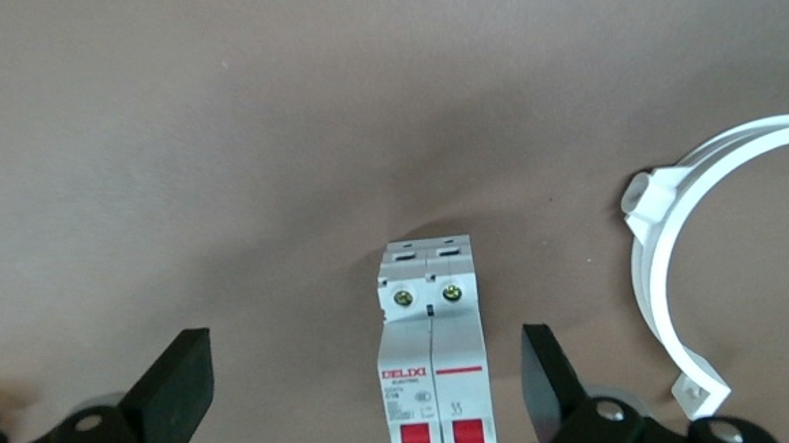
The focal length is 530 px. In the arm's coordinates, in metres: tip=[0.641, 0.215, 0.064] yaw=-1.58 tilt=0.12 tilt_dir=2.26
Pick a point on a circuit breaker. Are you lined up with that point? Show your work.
Circuit breaker: pixel (431, 353)
Where the gripper would land: (380, 285)
Gap right in the image ~ 0.020 m
Gap up in the image ~ -0.012 m
Image right, in the arm's axes = (cos(yaw), sin(yaw)) = (cos(-1.58), sin(-1.58)) = (-0.009, -1.000)
Image up, in the arm's axes = (-sin(yaw), cos(yaw)) = (1.000, -0.009)
Move = gap right * image right + gap up * image up = 0.020 * (-0.009, -1.000) + (-0.012) * (1.000, -0.009) = (-0.012, -0.020) m
Target = tip + move = (0.641, 0.215) + (-0.012, -0.020) = (0.629, 0.195) m
Length of the move = sqrt((-0.012)**2 + (-0.020)**2) = 0.023 m
Lined up (within 0.02 m)? 0.023 >= 0.02, so no
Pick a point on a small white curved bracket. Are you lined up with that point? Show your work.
Small white curved bracket: pixel (653, 261)
Where the gripper would land: (380, 285)
Gap right in the image ~ 0.105 m
Gap up in the image ~ 0.005 m
Image right, in the arm's axes = (cos(yaw), sin(yaw)) = (cos(-1.58), sin(-1.58)) = (-0.009, -1.000)
Image up, in the arm's axes = (-sin(yaw), cos(yaw)) = (1.000, -0.009)
Move = gap right * image right + gap up * image up = 0.105 * (-0.009, -1.000) + 0.005 * (1.000, -0.009) = (0.004, -0.105) m
Target = tip + move = (0.641, 0.215) + (0.004, -0.105) = (0.645, 0.110) m
Length of the move = sqrt(0.004**2 + (-0.105)**2) = 0.105 m
Lined up (within 0.02 m)? 0.105 >= 0.02, so no
